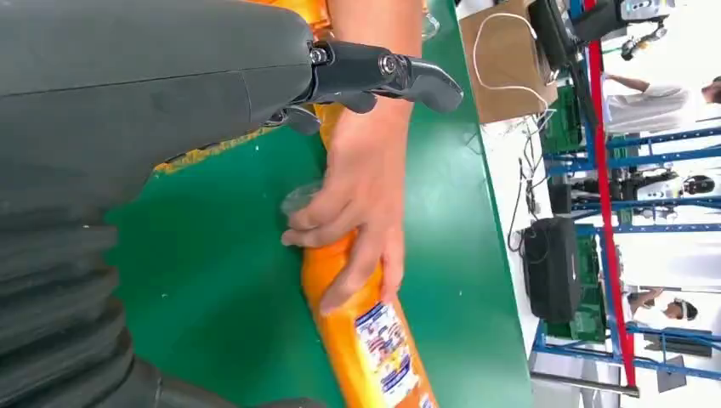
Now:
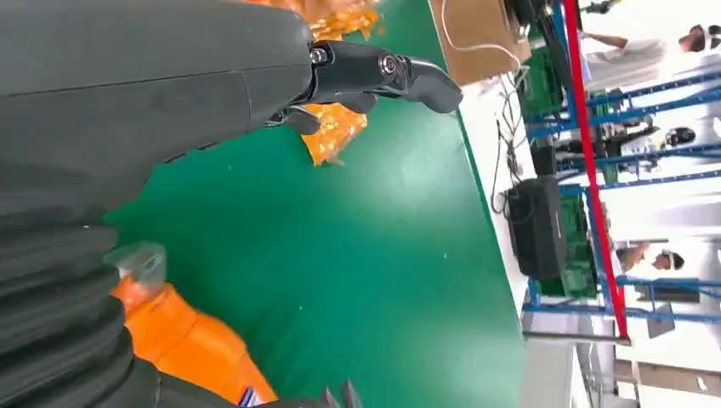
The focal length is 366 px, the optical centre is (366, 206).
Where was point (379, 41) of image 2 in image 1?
hidden
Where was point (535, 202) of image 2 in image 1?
[551, 243]
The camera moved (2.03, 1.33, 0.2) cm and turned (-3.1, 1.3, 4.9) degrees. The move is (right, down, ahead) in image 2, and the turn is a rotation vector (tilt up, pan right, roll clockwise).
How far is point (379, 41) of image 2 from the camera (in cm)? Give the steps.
Same point in image 1: hidden, so can't triangulate
Depth by eye ≈ 51.1 cm
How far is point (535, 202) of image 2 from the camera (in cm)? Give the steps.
Same point in image 1: (551, 243)
Lens distortion: small
With the camera's turn undone = (551, 243) rotated by (3.1, -1.3, -4.9) degrees = (542, 207)
Parallax in x = 542 - 535 = 7 px, too small to triangulate
Depth by eye ≈ 93.0 cm
